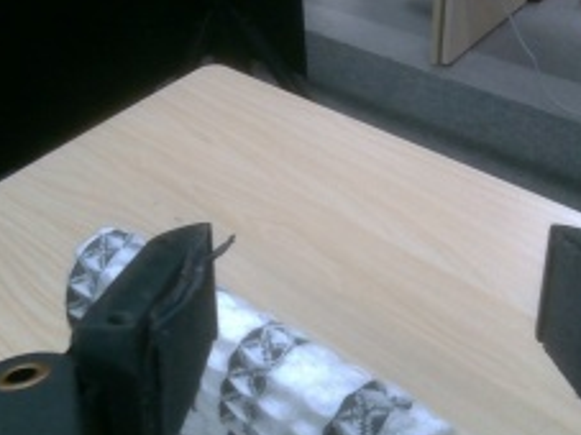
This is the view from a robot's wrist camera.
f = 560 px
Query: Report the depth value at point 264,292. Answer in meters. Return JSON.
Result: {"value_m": 0.422}
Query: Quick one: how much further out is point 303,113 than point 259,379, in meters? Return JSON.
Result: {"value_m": 0.427}
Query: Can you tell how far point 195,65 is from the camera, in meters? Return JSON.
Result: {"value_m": 1.597}
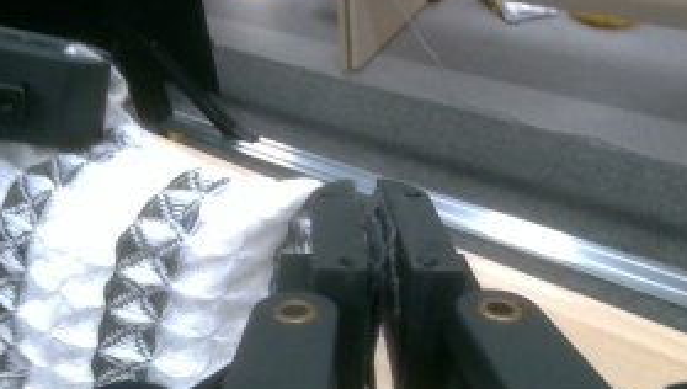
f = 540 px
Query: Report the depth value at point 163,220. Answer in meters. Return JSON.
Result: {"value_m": 0.115}
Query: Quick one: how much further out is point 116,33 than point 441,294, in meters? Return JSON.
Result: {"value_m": 1.324}
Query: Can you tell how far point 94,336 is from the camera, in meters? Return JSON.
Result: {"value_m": 0.112}
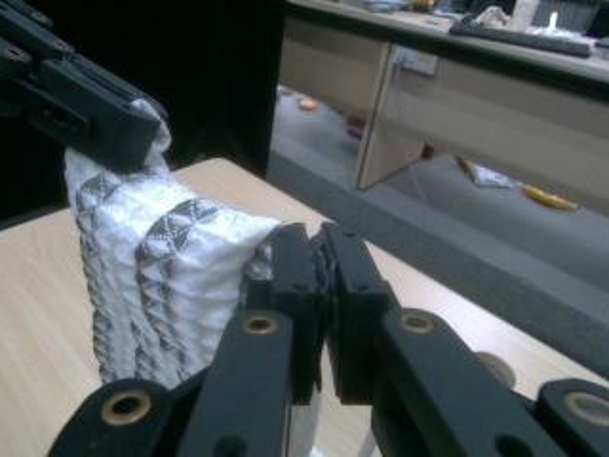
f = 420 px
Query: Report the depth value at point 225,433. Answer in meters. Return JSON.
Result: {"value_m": 0.046}
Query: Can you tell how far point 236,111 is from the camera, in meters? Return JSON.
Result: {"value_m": 1.591}
